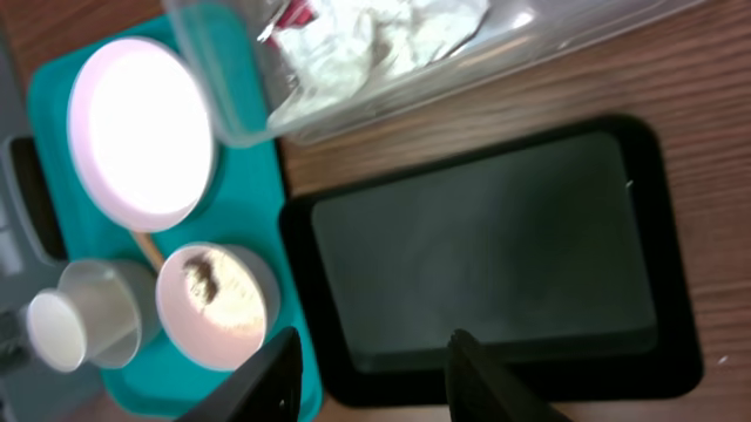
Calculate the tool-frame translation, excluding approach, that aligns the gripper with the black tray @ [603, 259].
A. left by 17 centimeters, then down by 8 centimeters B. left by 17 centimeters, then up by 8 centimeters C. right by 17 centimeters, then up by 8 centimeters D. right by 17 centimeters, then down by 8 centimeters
D.
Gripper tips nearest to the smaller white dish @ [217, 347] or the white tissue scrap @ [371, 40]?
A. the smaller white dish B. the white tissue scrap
B.
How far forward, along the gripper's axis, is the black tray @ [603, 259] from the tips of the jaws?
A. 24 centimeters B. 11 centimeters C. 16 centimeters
C.
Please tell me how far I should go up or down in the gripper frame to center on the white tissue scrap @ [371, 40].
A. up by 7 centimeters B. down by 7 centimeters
A.
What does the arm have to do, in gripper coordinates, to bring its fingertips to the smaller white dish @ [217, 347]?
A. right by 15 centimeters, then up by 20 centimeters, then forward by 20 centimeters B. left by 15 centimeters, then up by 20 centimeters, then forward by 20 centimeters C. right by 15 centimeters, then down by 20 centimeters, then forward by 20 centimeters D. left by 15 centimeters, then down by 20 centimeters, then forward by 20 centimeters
D.
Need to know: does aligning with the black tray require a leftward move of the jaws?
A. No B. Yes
A.
